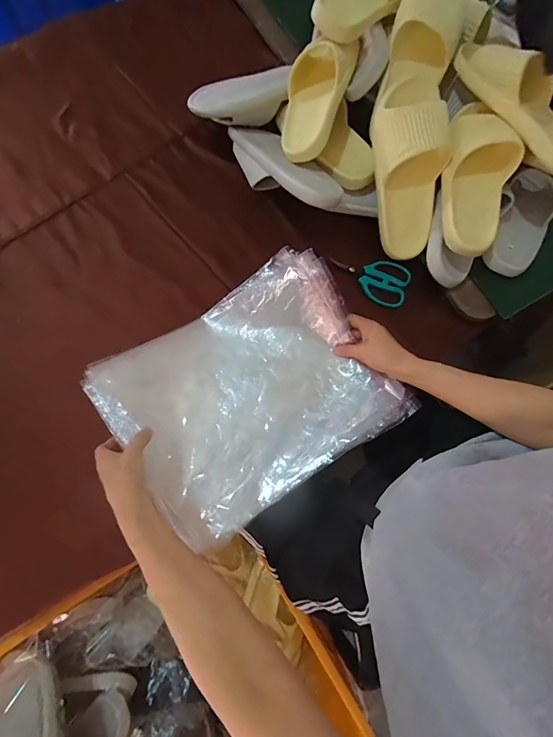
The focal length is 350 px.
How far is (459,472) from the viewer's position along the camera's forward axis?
0.367m

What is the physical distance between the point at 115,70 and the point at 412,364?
2.699 ft

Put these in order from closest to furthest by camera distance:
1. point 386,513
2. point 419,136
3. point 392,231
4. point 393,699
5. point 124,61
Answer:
point 393,699 < point 386,513 < point 419,136 < point 392,231 < point 124,61

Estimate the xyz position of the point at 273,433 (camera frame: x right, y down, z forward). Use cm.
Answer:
(-0.4, 10.2, 54.2)

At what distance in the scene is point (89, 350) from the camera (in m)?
0.550

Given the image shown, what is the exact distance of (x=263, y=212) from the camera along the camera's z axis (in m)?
0.640

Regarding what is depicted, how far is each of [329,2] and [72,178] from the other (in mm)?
511

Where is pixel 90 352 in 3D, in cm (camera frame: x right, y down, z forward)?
(-29.6, -2.6, 55.1)

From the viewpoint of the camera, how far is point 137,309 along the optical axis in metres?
0.576

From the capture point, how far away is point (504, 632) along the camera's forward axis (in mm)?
214

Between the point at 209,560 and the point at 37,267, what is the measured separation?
680 mm

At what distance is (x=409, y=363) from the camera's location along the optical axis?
1.611 feet

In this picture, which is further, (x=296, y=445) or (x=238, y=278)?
(x=238, y=278)

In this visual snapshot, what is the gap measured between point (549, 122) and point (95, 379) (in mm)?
774

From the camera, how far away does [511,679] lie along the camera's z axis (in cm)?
19.1

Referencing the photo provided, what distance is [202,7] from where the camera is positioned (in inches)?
29.44

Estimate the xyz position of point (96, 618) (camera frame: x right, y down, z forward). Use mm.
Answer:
(-343, 477, 661)

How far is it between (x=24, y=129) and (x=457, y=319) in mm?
877

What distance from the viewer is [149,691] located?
69.1 cm

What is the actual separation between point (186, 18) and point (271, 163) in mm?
473

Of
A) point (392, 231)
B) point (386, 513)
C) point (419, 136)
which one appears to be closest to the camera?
point (386, 513)

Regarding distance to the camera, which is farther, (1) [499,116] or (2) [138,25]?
(2) [138,25]

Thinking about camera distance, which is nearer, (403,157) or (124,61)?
(403,157)
